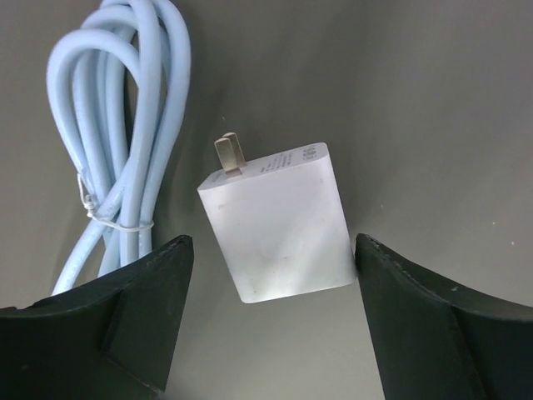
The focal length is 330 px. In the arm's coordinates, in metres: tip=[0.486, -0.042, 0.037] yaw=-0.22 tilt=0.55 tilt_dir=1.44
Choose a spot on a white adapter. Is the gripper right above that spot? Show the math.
White adapter: at (272, 207)
Going straight down, the gripper lands at: (272, 242)
Offset right in the picture ≈ 0.002 m
Offset up in the picture ≈ 0.023 m
Picture right, in the arm's axes = (cos(yaw), sin(yaw)) = (cos(-0.22), sin(-0.22)) = (0.976, -0.218)
Picture up, in the arm's axes = (-sin(yaw), cos(yaw)) = (0.218, 0.976)
Move = offset right * picture right + offset up * picture up = 0.002 * (0.976, -0.218) + 0.023 * (0.218, 0.976) = (0.007, 0.022) m
New position = tip + move = (0.486, -0.042) + (0.007, 0.022) = (0.493, -0.020) m
Distance to move = sqrt(0.007^2 + 0.022^2) = 0.023 m
Lined up (within 0.02 m)? 0.023 >= 0.02, so no
